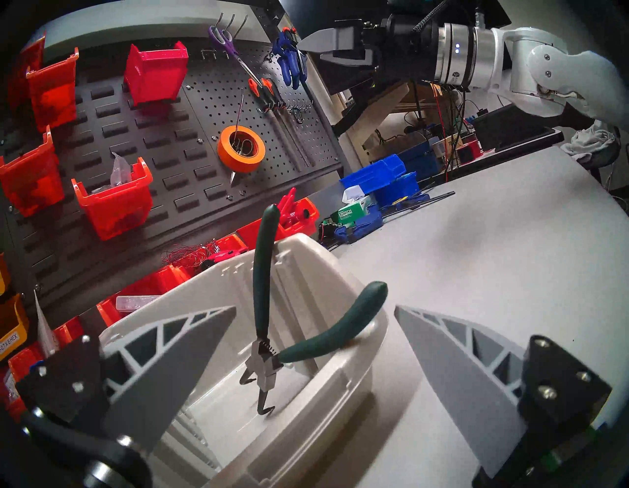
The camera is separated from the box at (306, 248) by 14.8 cm.
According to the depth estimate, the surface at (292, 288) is 17.0 cm from the camera.
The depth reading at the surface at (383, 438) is 12.9 cm.
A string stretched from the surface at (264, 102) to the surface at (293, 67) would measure 14.4 cm.
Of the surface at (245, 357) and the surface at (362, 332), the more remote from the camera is the surface at (245, 357).
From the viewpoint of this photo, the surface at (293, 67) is 65.2 cm away.
